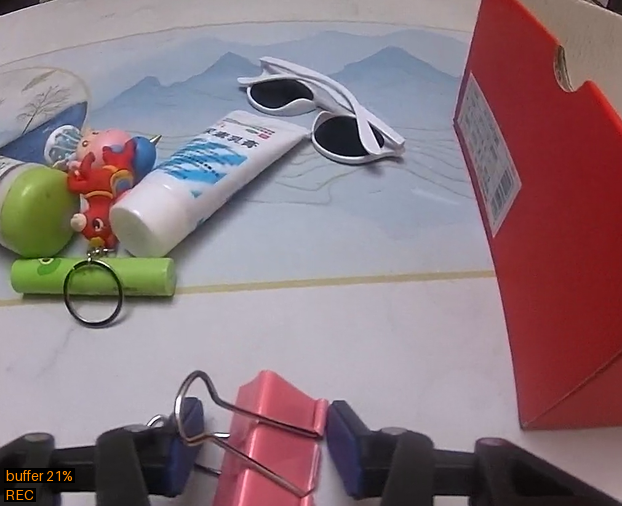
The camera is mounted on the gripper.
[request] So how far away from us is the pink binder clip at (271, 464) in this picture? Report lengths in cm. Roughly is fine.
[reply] The distance from the camera to the pink binder clip at (271, 464) comes out to 13 cm.
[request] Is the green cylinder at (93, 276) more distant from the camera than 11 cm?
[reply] yes
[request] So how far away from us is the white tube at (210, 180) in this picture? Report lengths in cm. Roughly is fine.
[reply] The estimated depth of the white tube at (210, 180) from the camera is 21 cm.
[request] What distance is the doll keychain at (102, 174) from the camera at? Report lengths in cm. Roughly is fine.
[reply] The depth of the doll keychain at (102, 174) is 21 cm.
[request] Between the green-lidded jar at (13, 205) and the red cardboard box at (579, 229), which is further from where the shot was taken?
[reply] Of the red cardboard box at (579, 229) and the green-lidded jar at (13, 205), the one farther from the camera is the green-lidded jar.
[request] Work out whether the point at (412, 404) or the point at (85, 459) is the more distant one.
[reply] As for the point at (412, 404) and the point at (85, 459), the farther away is the point at (412, 404).
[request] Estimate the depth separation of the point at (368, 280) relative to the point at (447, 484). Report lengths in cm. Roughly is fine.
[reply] The depth of the point at (368, 280) exceeds that of the point at (447, 484) by 13 cm.
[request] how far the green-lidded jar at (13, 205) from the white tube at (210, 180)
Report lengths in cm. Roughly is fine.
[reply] As the crow flies, the green-lidded jar at (13, 205) to the white tube at (210, 180) is 10 cm.
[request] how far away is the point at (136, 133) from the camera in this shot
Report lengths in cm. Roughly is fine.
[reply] The point at (136, 133) has a depth from the camera of 28 cm.
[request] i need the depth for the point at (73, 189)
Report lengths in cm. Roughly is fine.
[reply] The camera is separated from the point at (73, 189) by 20 cm.
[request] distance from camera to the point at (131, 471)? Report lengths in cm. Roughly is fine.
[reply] The scene depth at the point at (131, 471) is 7 cm.
